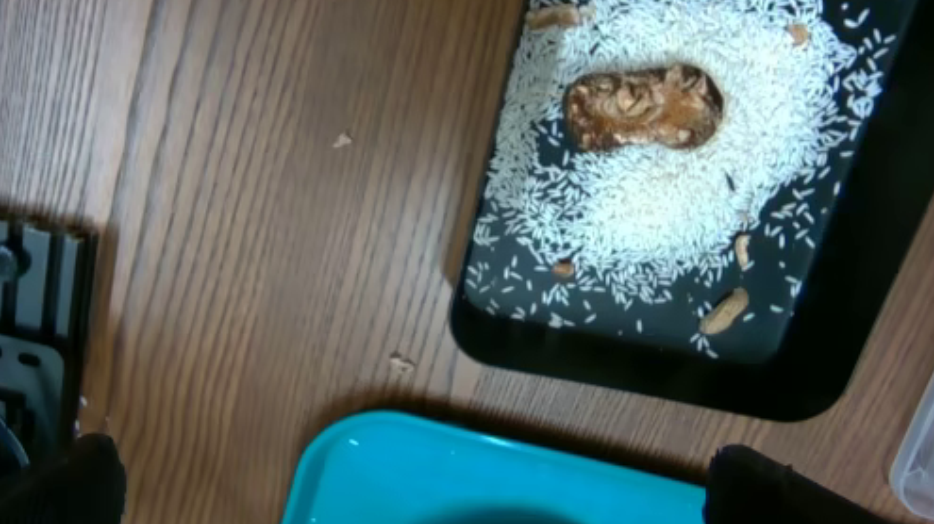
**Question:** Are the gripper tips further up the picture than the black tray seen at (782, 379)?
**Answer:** no

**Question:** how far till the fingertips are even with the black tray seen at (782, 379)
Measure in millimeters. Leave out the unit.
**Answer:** 177

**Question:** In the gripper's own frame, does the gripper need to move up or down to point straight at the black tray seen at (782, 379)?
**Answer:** down

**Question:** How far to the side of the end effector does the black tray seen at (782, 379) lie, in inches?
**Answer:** 7.3 right

